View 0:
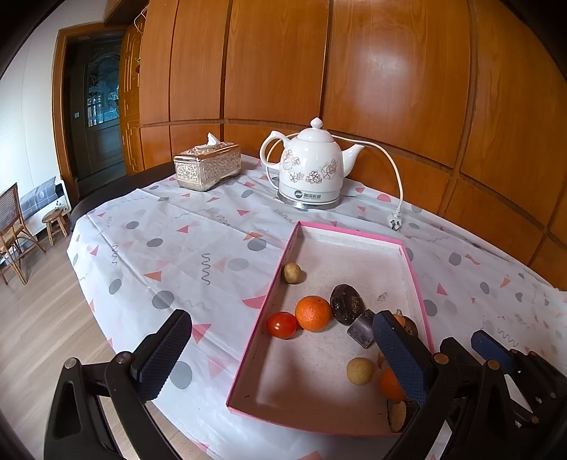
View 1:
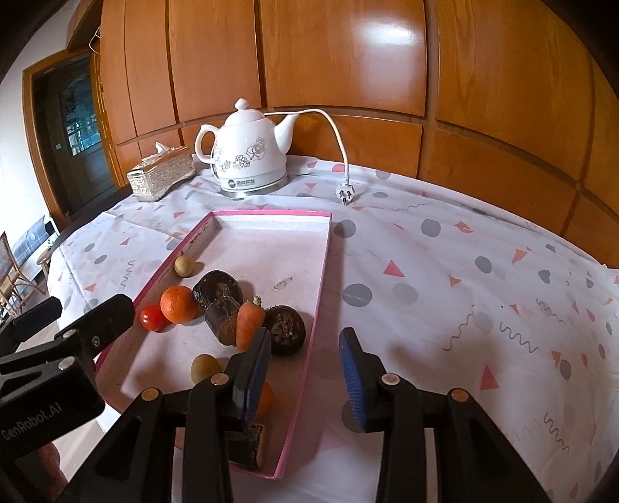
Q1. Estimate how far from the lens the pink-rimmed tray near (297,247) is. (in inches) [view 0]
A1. 13.4 inches

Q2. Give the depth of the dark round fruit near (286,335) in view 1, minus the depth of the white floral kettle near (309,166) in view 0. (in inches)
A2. -9.1 inches

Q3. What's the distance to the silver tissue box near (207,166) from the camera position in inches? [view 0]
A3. 19.4 inches

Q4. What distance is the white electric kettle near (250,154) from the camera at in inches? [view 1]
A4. 15.2 inches

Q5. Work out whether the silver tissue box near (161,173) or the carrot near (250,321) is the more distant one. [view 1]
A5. The silver tissue box

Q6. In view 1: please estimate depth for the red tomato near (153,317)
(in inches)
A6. 7.7 inches

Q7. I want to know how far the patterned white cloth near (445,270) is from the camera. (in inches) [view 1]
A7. 10.5 inches

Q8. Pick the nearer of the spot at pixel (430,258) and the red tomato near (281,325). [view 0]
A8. The red tomato near (281,325)

